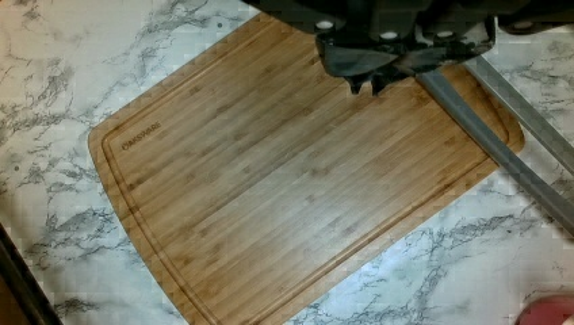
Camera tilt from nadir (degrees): 9°
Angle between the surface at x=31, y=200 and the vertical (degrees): 90°
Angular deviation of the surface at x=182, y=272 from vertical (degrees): 86°
